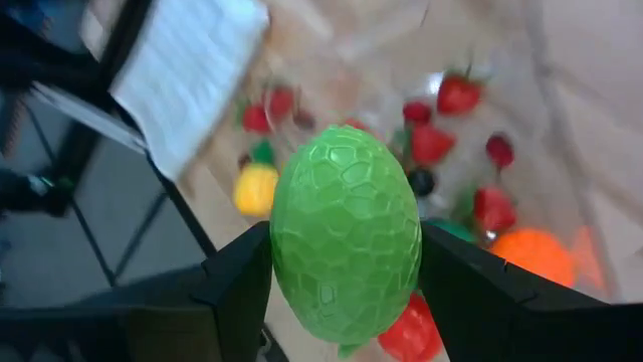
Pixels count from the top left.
(1) For a grab at the centre of this view, which way should the robot correct to get the red fruit located at (432, 141), left or right?
Solution: right
(2) Looking from the bottom of the picture upward, is the round green pebbled plastic fruit located at (345, 220) seen later than the red fruit located at (432, 141)?
Solution: no
